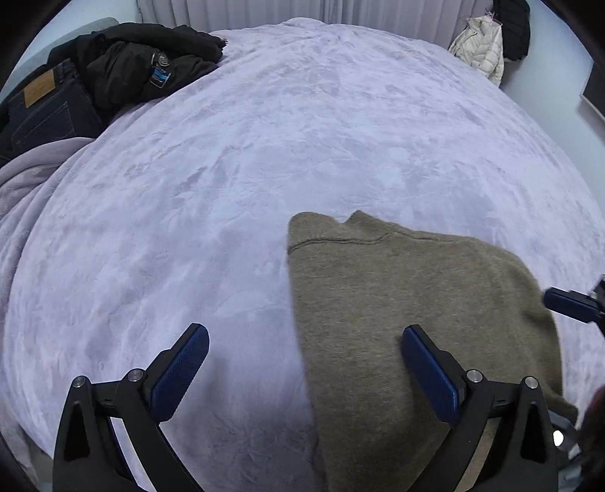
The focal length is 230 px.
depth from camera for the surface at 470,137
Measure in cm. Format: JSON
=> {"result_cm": 26.8}
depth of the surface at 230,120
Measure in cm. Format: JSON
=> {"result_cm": 27.2}
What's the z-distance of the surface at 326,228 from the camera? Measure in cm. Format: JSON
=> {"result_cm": 16.6}
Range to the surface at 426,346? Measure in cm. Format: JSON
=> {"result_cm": 8.7}
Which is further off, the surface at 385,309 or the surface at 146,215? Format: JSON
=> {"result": "surface at 146,215"}
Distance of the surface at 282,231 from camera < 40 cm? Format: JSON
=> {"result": true}
